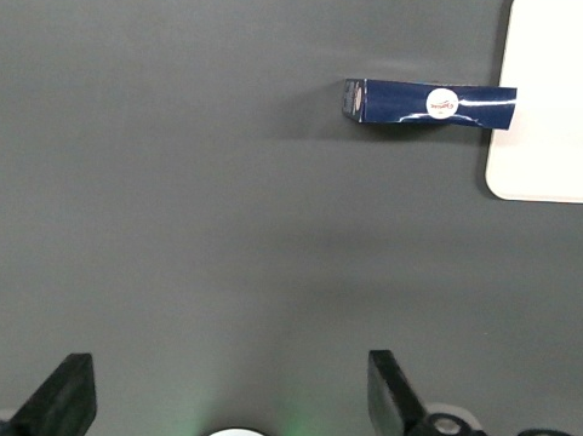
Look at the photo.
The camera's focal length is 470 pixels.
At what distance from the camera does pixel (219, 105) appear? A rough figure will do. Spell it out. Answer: Twenty inches.
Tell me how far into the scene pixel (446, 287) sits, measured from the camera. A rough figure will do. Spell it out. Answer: Twenty-four inches.
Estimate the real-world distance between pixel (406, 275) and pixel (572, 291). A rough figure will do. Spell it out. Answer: Nine inches.
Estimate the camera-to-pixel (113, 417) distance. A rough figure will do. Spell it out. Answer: Twenty-five inches.
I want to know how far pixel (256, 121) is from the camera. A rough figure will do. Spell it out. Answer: Twenty-one inches.
